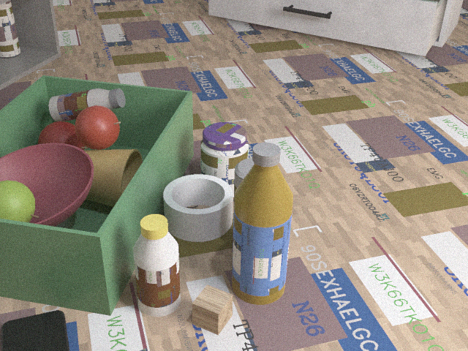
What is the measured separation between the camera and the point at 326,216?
0.853 m

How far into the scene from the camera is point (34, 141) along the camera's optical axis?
0.957 metres

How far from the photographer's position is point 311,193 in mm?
902

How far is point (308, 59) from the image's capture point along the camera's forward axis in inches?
54.04

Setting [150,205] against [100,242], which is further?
[150,205]

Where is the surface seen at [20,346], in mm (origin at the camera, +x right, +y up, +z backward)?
(-235, -187, -629)

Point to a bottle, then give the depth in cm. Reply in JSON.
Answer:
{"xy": [82, 100], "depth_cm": 89.5}

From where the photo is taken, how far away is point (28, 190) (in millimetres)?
725

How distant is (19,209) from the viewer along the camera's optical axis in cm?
70.4

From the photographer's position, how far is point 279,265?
675 mm

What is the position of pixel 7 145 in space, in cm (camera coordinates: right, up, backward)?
(-34.7, 4.6, -87.8)

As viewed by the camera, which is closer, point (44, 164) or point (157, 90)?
point (44, 164)

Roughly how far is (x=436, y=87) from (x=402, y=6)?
225mm

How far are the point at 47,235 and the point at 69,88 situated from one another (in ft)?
1.323

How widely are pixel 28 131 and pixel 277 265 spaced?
1.633 feet

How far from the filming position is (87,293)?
0.667m

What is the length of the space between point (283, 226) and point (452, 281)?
0.851 ft

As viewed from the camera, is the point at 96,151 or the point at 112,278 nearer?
the point at 112,278
